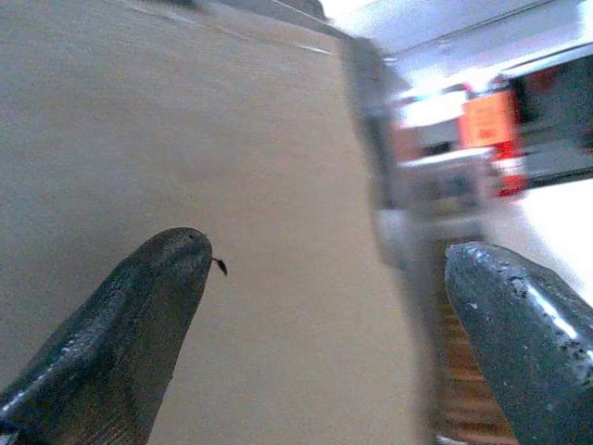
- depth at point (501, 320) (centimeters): 7.4
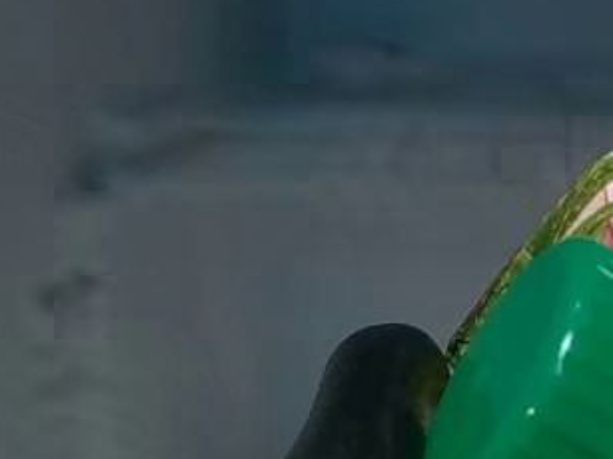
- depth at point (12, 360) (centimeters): 21.5
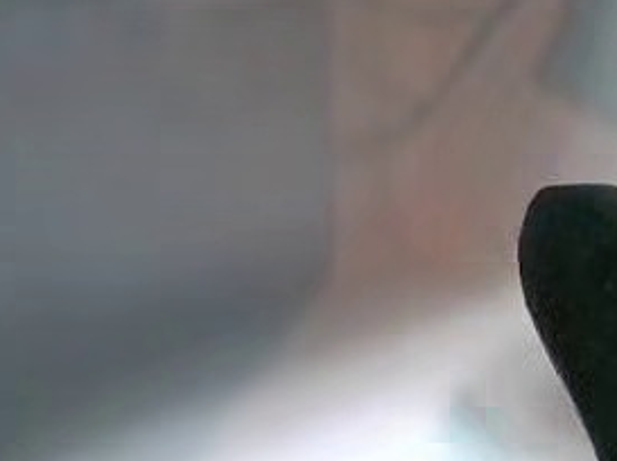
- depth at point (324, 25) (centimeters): 45.4
